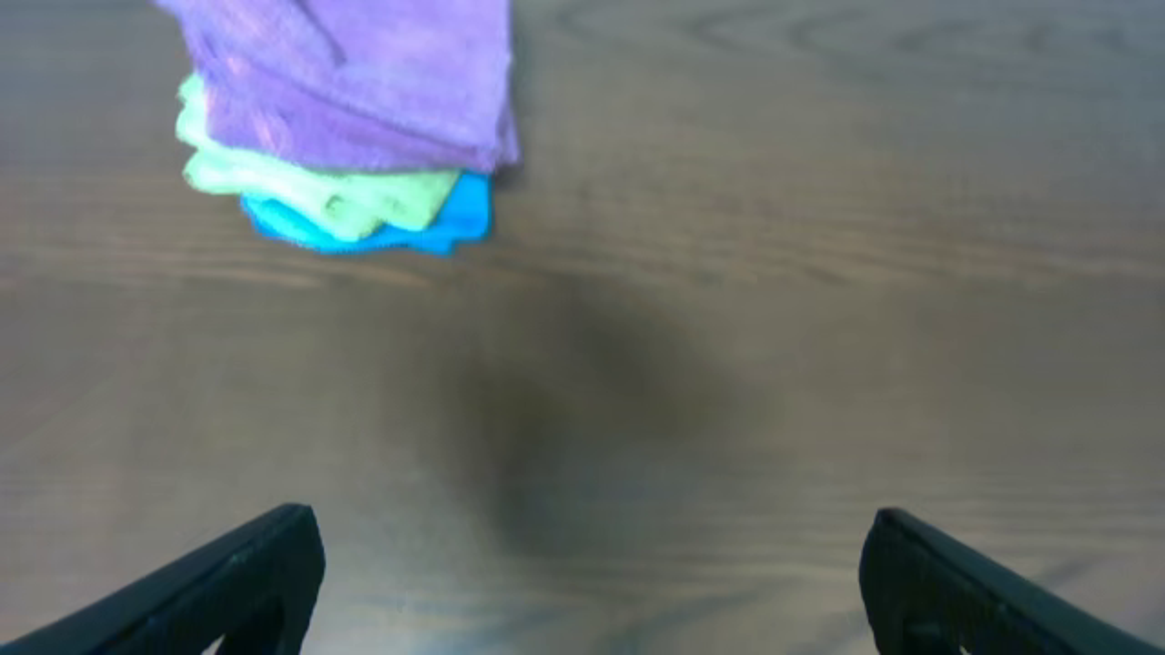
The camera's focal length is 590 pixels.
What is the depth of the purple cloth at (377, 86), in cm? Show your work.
Actual span ~ 14.5 cm
Edge pixels: (208, 86), (506, 86)
Span in pixels = 506 - 208 = 298 px
Distance = focal length * actual span / span in pixels = 590 * 14.5 / 298 = 28.7 cm
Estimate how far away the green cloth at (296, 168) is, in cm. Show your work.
Actual span ~ 14.6 cm
Edge pixels: (177, 125), (432, 218)
Span in pixels = sqrt((432 - 177)**2 + (218 - 125)**2) = 271 px
Distance = focal length * actual span / span in pixels = 590 * 14.6 / 271 = 31.8 cm
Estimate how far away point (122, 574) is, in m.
0.266
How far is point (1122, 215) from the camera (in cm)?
45.5
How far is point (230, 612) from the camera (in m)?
0.073
